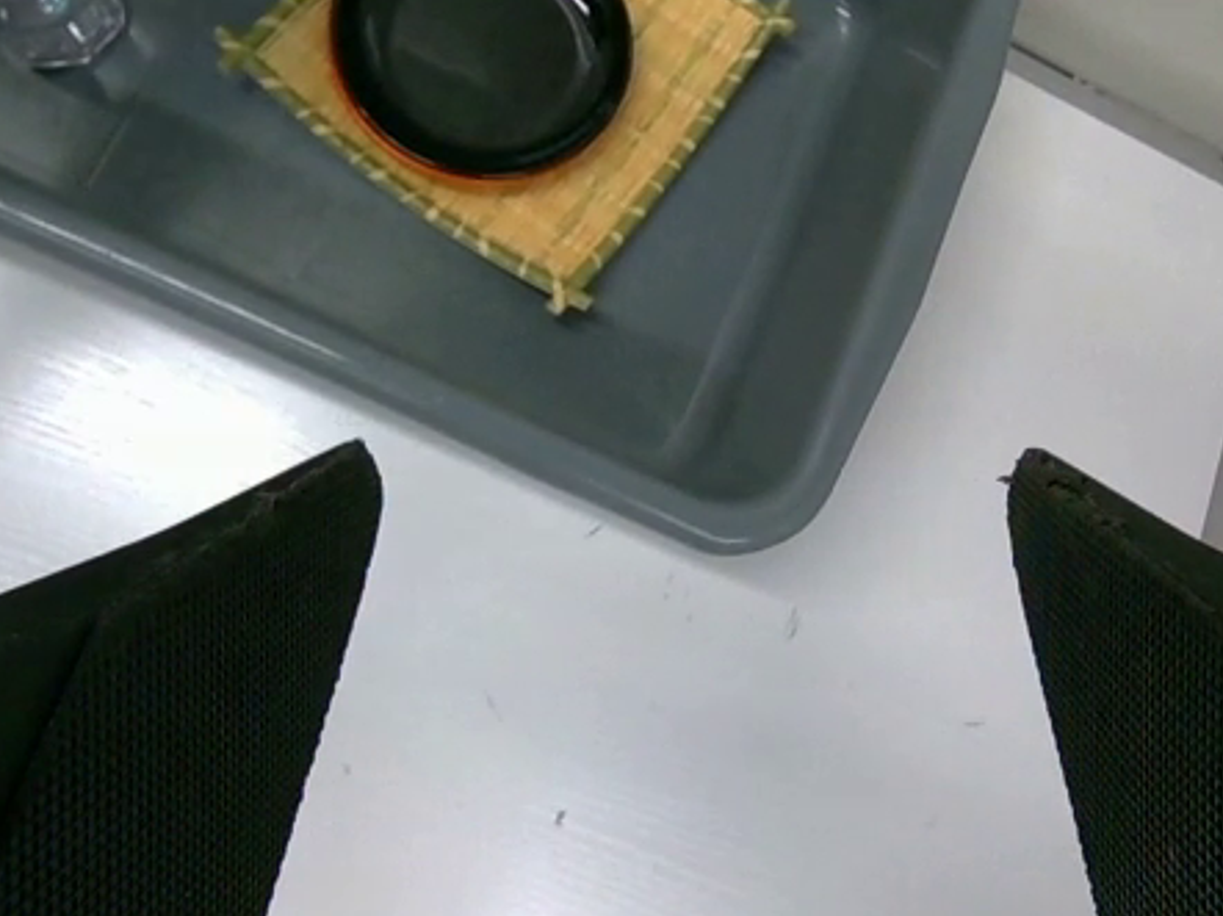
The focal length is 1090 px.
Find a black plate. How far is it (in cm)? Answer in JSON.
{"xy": [482, 45], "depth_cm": 56.6}
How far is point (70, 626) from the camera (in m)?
0.085
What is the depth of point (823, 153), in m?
0.608
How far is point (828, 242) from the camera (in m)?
0.536
